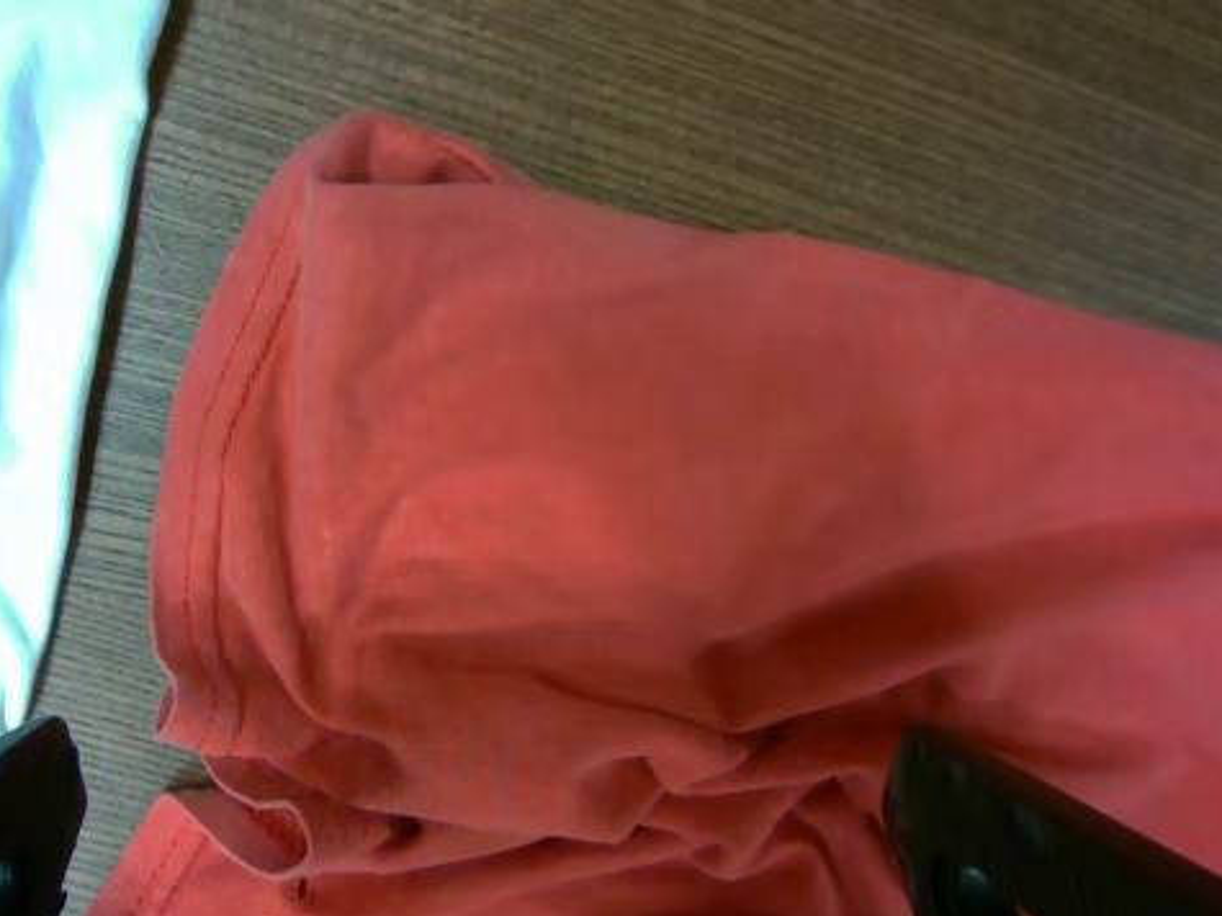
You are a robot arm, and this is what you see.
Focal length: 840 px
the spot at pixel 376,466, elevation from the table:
0mm
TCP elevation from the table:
92mm
